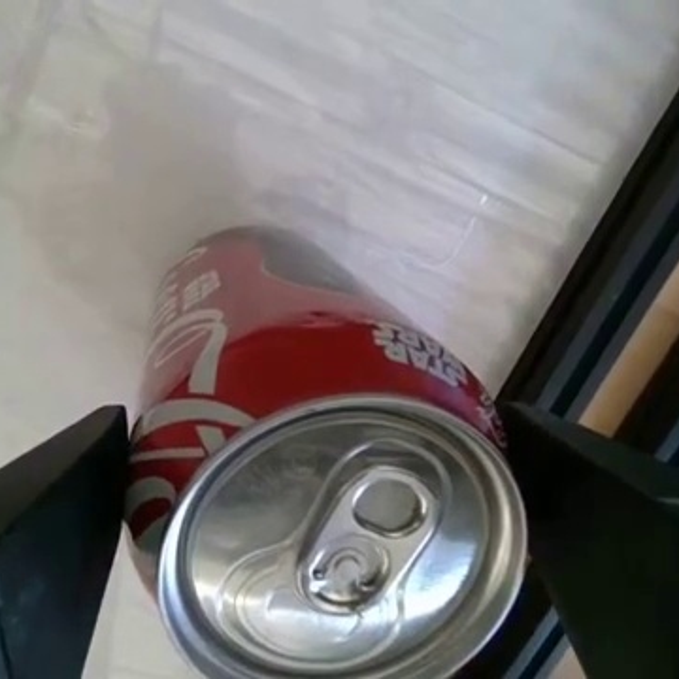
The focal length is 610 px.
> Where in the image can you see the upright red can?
<310, 453>
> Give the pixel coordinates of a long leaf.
not in the image
